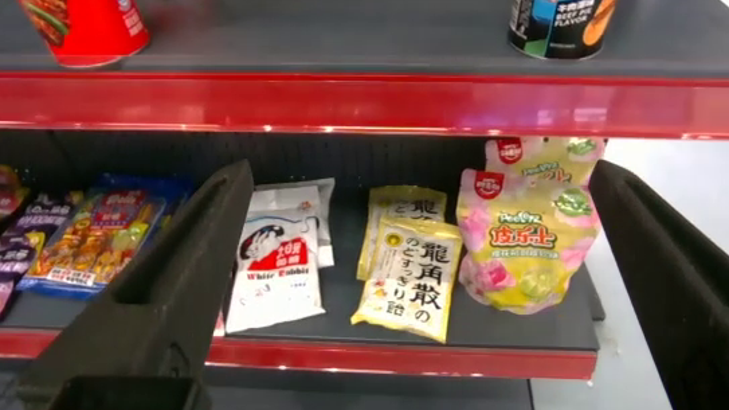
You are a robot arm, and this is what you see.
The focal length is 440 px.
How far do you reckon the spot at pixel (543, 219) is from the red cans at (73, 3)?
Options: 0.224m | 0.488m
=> 0.488m
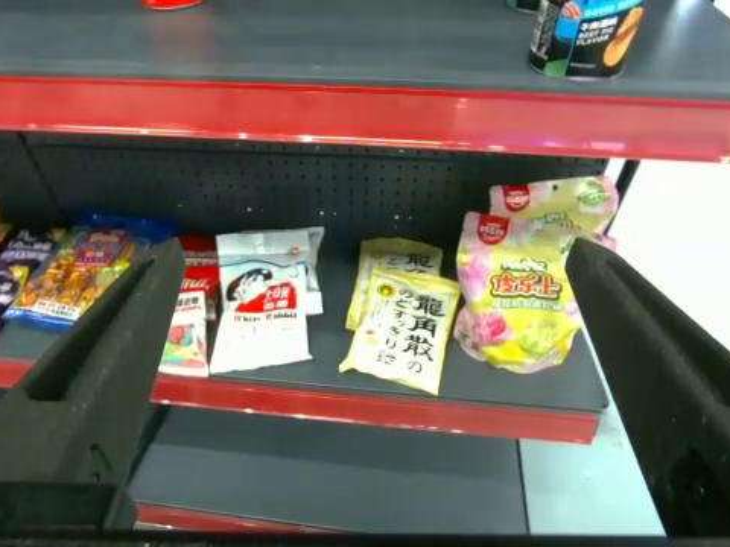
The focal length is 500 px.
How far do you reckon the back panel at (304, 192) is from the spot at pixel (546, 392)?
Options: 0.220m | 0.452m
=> 0.452m
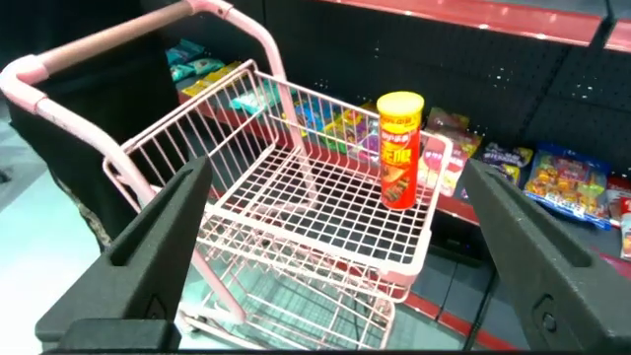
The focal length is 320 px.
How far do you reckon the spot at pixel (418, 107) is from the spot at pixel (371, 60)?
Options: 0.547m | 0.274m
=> 0.547m
